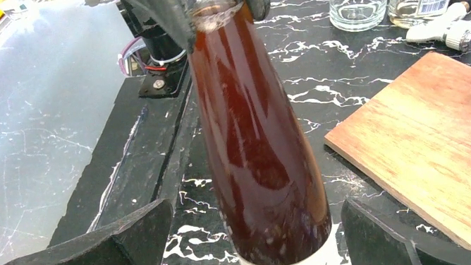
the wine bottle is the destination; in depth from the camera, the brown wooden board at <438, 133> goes closer
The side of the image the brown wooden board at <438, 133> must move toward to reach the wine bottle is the left.
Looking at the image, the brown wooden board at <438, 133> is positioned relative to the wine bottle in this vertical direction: up.
